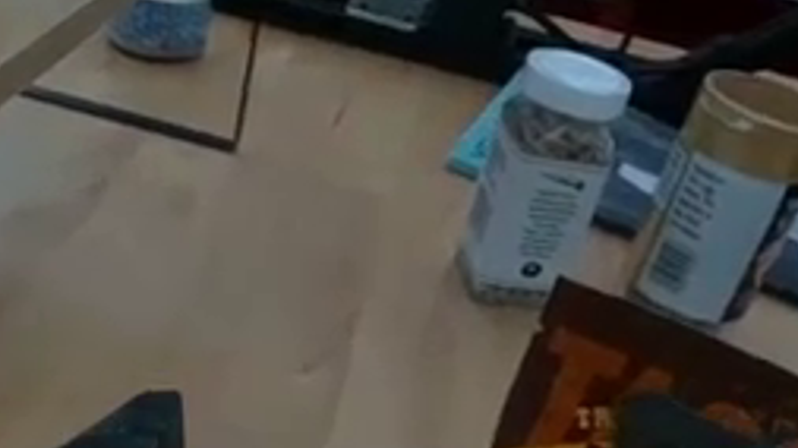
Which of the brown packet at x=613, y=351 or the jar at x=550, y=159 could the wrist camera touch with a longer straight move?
The jar
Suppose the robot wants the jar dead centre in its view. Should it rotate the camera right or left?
Right
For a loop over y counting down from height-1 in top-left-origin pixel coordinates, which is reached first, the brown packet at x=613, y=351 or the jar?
The brown packet
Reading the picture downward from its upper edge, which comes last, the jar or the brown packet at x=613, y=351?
The brown packet
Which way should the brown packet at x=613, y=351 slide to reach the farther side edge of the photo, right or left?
Left
